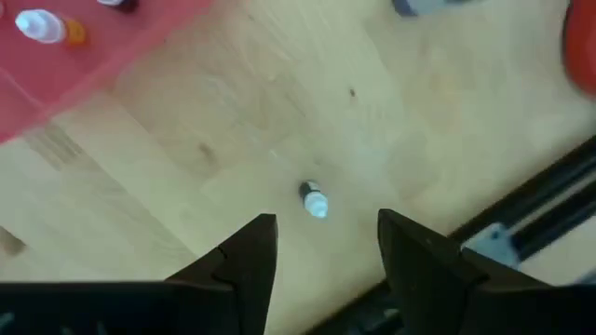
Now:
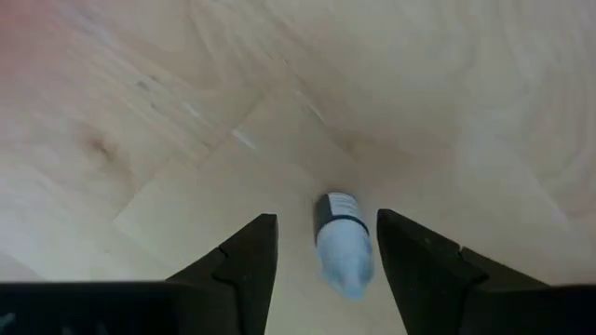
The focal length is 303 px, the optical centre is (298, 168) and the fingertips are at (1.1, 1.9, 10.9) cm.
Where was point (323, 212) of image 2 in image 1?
[306, 189]
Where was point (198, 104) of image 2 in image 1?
[257, 136]
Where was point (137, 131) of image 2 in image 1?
[225, 144]
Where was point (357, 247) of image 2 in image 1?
[322, 203]
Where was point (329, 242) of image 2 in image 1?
[309, 201]
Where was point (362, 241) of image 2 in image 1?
[324, 200]
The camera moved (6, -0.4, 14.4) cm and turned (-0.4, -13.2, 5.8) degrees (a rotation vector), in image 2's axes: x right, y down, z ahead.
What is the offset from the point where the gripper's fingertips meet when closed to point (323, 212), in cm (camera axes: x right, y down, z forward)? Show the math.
Match in image 1: (306, 189)
Lens distortion: small
Corrected for the turn = (306, 189) rotated by (0.4, 13.2, -5.8) degrees = (380, 183)
Parallax in x = 380 - 323 = 57 px
Pixels from centre = 380 - 298 = 82 px
Depth = (focal length * move right - pixels from centre * move ahead) / parallax = (303 * 6 - 82 * 14.4) / 57 = (1818 - 1180.8) / 57 = 637.2 / 57 = 11.2 cm
Right of the camera = (x - centre x) * depth / focal length = (323 - 298) * 11.2 / 303 = 0.9 cm
Down from the camera = (y - centre y) * depth / focal length = (212 - 168) * 11.2 / 303 = 1.6 cm
From the fingertips = (right, down, depth) - fingertips = (0.9, 1.6, 11.2) - (1.1, 1.9, 10.9) = (-0.2, -0.3, 0.3) cm
Would closing now pinch that exact spot? yes
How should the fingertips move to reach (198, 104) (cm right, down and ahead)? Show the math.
Match in image 1: (257, 136)
Lens distortion: small
Corrected for the turn = (257, 136) rotated by (0.4, 13.2, -5.8) degrees = (324, 135)
Parallax in x = 324 - 198 = 126 px
Pixels from centre = 324 - 298 = 26 px
Depth = (focal length * move right - pixels from centre * move ahead) / parallax = (303 * 6 - 26 * 14.4) / 126 = (1818 - 374.4) / 126 = 1443.6 / 126 = 11.5 cm
Right of the camera = (x - centre x) * depth / focal length = (198 - 298) * 11.5 / 303 = -3.8 cm
Down from the camera = (y - centre y) * depth / focal length = (104 - 168) * 11.5 / 303 = -2.4 cm
From the fingertips = (right, down, depth) - fingertips = (-3.8, -2.4, 11.5) - (1.1, 1.9, 10.9) = (-4.9, -4.3, 0.6) cm
Would closing now pinch that exact spot? no
